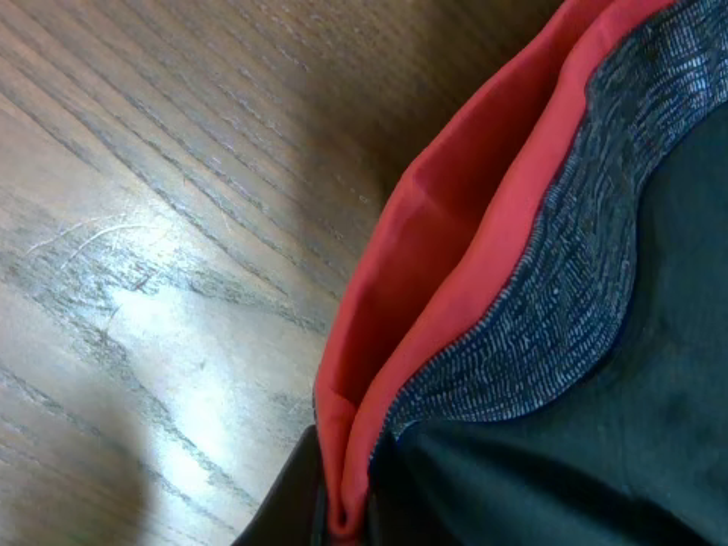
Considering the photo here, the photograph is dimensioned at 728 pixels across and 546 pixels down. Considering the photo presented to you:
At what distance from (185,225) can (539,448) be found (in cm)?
14.9

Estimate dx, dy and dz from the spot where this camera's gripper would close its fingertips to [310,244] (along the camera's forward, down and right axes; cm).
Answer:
(6.2, -4.3, -1.1)

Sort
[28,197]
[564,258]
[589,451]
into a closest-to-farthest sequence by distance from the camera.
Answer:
[28,197] < [564,258] < [589,451]

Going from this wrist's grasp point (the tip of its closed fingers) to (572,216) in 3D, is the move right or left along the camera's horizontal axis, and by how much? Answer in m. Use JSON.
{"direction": "right", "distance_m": 0.075}

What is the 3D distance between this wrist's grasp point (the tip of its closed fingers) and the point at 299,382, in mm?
77

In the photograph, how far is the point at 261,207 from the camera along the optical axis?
0.497 feet

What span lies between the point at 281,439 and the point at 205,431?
0.088ft

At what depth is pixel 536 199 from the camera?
0.524ft

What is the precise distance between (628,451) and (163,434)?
17.3 centimetres

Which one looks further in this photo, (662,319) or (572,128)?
(662,319)

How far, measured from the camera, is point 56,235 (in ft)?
0.476

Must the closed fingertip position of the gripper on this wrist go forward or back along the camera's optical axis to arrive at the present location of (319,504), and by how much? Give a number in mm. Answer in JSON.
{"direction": "back", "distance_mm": 30}

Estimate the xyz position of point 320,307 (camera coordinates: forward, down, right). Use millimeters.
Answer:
(163, 11, -15)

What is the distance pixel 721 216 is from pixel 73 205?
0.216 metres

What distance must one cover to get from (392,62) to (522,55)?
3.9cm

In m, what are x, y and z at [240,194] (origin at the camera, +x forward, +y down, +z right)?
(0.150, -0.024, -0.038)

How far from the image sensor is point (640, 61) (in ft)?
0.519

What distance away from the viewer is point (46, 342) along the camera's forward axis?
0.154m

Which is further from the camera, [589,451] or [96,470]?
[589,451]

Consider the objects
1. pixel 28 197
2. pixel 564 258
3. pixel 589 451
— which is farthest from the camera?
pixel 589 451

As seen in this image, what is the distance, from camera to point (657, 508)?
203 millimetres

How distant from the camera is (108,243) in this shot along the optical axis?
14.8 cm

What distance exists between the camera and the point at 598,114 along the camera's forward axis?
0.161m

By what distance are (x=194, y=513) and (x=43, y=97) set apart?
0.150 meters

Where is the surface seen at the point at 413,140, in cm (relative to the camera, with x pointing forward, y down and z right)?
(15.2, -4.1, 1.5)

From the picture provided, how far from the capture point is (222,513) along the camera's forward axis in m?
0.181
